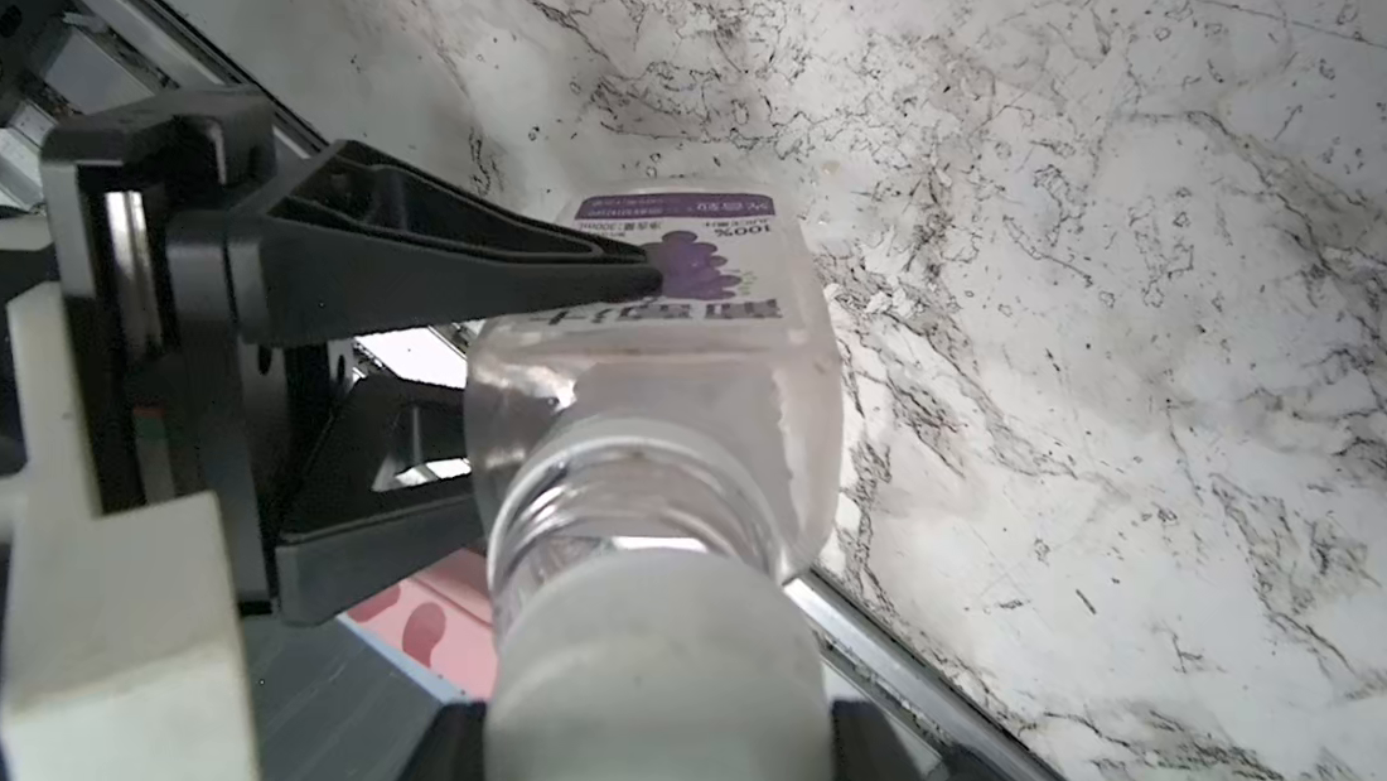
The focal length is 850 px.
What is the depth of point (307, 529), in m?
0.164
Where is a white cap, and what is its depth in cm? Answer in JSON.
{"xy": [653, 736], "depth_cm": 8.5}
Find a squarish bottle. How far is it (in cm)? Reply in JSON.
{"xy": [628, 626], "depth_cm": 8.6}
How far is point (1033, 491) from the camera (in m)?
0.316
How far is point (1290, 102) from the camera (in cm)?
29.0
